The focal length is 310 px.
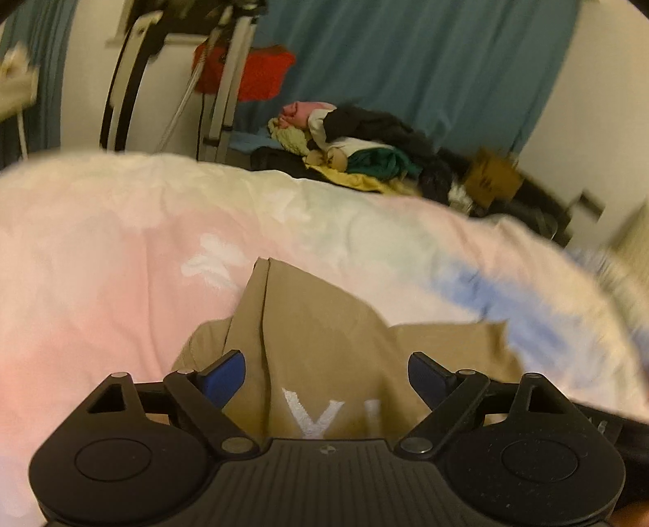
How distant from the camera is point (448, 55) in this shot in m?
1.166

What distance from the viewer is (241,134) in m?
1.087

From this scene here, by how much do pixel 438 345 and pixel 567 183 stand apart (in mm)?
1736

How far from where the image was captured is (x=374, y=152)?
1.036 metres

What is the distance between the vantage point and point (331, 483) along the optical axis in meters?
0.046

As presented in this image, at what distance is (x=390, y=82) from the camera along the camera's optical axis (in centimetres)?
126.2

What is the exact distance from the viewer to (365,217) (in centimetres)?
44.5

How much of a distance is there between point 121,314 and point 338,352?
16.2 centimetres

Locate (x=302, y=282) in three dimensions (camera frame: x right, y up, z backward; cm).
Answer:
(-1.6, -1.3, -21.9)

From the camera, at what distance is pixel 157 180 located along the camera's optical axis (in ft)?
1.065

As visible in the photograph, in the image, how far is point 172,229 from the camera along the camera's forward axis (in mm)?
271

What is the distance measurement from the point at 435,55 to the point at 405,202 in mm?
1187

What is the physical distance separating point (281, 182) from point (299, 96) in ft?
3.335

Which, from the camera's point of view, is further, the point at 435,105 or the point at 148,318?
the point at 435,105

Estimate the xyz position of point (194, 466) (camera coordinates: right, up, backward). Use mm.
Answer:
(-26, -40, -47)

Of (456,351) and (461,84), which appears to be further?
(461,84)

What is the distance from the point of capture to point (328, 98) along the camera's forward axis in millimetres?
1277

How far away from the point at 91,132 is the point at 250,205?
4.781ft

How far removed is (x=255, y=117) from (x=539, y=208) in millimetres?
1514

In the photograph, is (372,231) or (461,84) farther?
(461,84)

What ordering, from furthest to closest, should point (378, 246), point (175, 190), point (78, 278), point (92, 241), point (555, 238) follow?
point (555, 238) → point (378, 246) → point (175, 190) → point (92, 241) → point (78, 278)

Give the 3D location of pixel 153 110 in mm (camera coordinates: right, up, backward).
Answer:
(-808, 740, -1142)

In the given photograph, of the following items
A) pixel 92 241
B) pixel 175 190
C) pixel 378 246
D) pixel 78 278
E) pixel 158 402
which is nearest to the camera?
pixel 158 402
